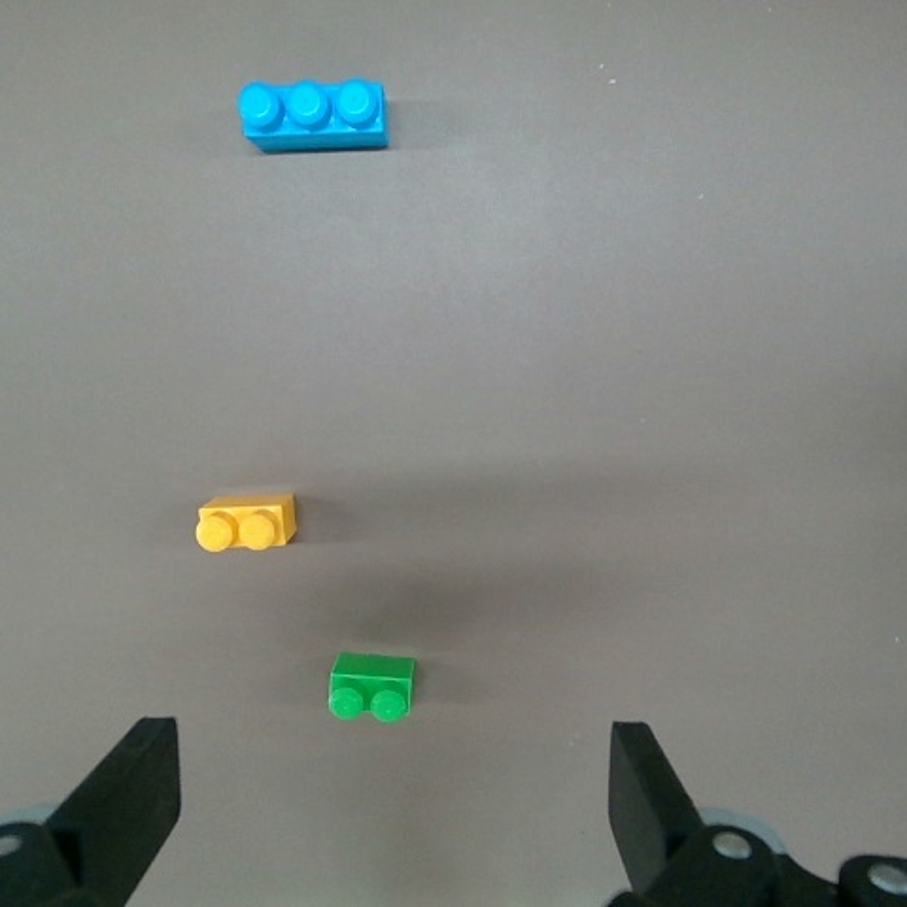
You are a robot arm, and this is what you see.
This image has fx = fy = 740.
In a coordinate system for this image where y increases upward, would the yellow block located at (246, 524) get a lower y value than the green two-stud brick located at (373, 686)?
A. yes
B. no
B
Which way should the yellow block located at (246, 524) slide to get farther from the centre of the photo, left or right?
A. right
B. left
B
Is a left pan the correct fix for the yellow block located at (246, 524) being off-centre?
A. yes
B. no
A
